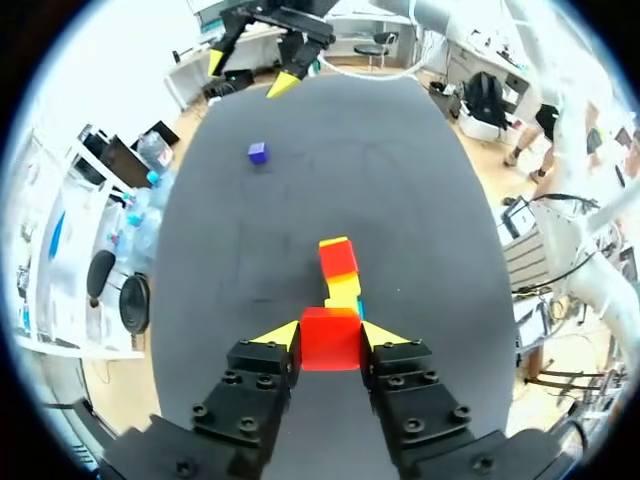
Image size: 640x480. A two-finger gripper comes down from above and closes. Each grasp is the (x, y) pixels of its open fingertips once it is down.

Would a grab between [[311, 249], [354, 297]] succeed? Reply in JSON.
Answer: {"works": true}

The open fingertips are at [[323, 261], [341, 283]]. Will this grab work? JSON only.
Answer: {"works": false, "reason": "too_narrow"}

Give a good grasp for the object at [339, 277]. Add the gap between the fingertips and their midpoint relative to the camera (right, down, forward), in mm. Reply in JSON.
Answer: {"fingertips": [[313, 274], [363, 260]], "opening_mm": 52, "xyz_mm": [9, 24, 211]}

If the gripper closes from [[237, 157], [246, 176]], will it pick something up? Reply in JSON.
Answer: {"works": false, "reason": "misses"}

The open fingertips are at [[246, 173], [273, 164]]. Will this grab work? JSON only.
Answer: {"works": false, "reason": "misses"}

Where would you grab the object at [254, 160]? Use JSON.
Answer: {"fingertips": [[248, 158], [272, 152]]}

